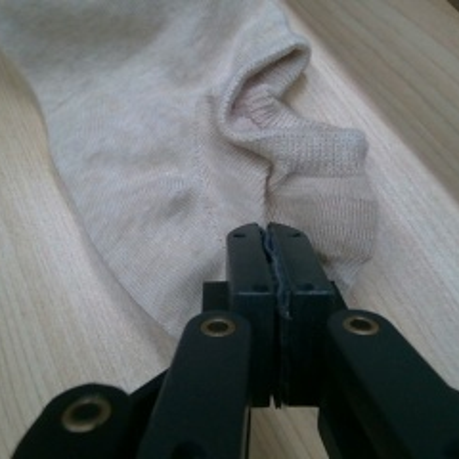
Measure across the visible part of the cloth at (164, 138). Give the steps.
Physical size ≈ 8.5 cm
Edges: (66, 189), (305, 66)
Size in pixels = √((305 − 66)² + (189 − 66)²) = 269 px
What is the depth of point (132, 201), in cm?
11.5
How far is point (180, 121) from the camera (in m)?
0.12
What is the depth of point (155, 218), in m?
0.11
